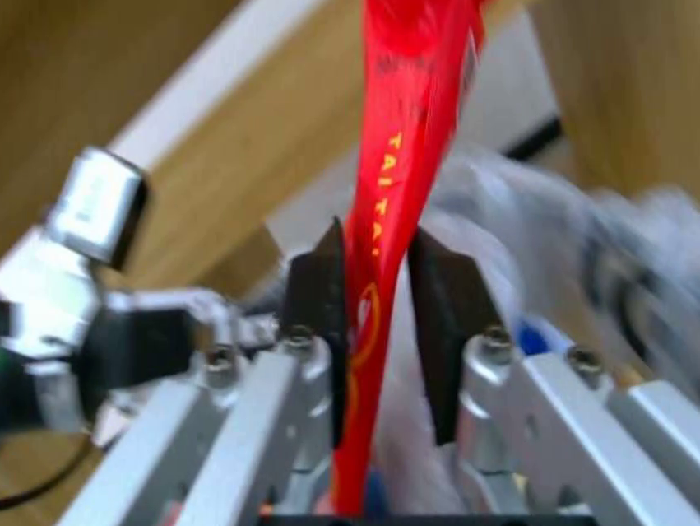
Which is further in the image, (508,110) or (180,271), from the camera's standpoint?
(508,110)

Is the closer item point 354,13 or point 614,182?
point 354,13

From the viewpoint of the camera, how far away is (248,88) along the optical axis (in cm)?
36.2

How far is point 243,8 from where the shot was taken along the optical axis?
61.1 centimetres

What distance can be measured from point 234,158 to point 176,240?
0.096 metres

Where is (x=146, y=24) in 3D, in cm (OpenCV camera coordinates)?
(-32.1, -28.3, 61.7)

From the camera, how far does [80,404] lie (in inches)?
8.10

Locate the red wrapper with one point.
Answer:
(411, 81)

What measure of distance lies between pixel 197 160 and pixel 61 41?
17.22 inches

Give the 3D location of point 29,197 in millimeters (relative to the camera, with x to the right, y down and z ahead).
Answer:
(-604, -92, 738)

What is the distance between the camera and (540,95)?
3.025 feet

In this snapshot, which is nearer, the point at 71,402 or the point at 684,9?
the point at 71,402

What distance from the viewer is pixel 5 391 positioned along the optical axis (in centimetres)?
19.5

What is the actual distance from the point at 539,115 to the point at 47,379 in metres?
1.000

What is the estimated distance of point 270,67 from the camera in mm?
355

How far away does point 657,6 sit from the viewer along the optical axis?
15.21 inches

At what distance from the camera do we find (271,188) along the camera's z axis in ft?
1.284

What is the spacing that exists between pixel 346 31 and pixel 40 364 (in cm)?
28.1
